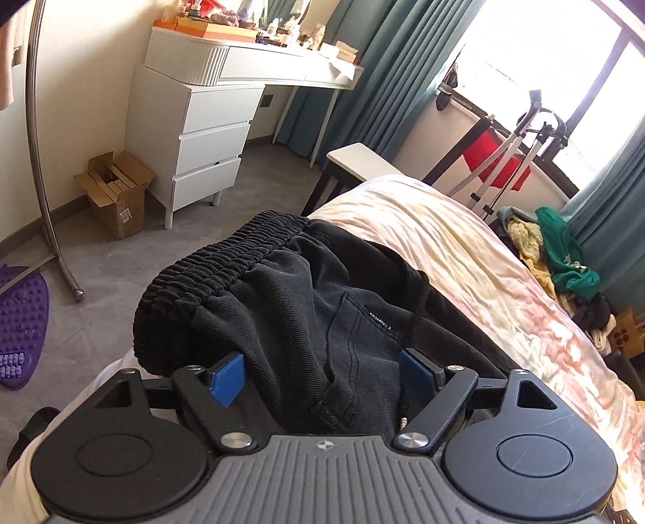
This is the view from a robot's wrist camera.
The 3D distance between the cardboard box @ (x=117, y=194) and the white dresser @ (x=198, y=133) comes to 38 cm.
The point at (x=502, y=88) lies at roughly 137 cm from the camera.
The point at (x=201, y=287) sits 20 cm from the camera.
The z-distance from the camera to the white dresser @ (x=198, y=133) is 89 cm.
